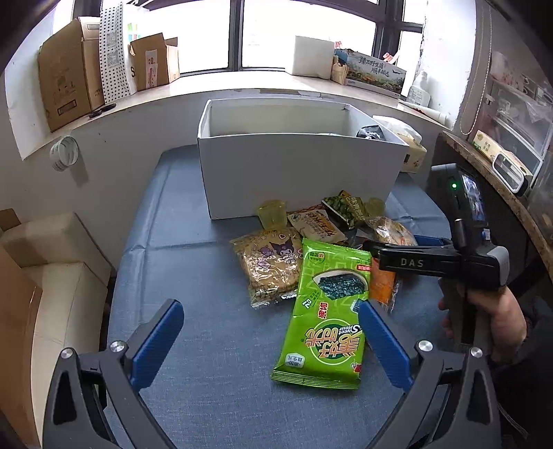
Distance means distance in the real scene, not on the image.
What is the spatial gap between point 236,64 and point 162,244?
89.0 centimetres

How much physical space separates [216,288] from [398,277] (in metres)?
0.221

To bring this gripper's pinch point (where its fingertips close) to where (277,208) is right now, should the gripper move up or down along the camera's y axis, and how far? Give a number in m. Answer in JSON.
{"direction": "up", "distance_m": 0.074}

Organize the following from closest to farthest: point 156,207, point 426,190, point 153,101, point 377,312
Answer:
point 377,312 < point 156,207 < point 153,101 < point 426,190

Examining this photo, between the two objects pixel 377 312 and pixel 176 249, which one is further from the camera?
pixel 176 249

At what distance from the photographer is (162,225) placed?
272mm

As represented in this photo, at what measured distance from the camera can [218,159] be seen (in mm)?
216

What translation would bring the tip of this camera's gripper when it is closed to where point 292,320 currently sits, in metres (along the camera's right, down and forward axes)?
(0.018, 0.037, 0.048)

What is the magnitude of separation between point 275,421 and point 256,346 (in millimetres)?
77

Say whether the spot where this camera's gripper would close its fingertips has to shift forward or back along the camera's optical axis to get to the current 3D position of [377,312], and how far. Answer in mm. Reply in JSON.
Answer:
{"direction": "back", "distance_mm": 39}

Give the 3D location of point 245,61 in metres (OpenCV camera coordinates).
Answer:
(-0.125, -0.809, 0.709)

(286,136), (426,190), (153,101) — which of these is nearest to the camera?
(286,136)

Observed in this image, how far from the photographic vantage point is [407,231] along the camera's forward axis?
25.7cm

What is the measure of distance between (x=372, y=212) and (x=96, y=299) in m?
0.867

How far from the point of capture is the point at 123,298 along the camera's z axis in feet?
0.644

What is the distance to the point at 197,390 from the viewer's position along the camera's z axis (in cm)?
14.7

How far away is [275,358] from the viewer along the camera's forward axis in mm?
175

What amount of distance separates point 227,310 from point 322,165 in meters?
0.202

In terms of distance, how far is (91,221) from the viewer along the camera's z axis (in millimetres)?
519

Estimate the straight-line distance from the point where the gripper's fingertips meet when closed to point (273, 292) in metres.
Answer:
0.075

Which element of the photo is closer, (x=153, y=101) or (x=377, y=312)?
(x=377, y=312)

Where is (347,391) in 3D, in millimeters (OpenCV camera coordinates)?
(70, 143, 153)

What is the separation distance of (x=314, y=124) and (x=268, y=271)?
1.109 ft

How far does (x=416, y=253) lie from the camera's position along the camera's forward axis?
0.524 feet

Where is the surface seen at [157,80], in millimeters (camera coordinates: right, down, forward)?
(-399, -551, 500)

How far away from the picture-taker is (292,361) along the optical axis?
15.9 centimetres
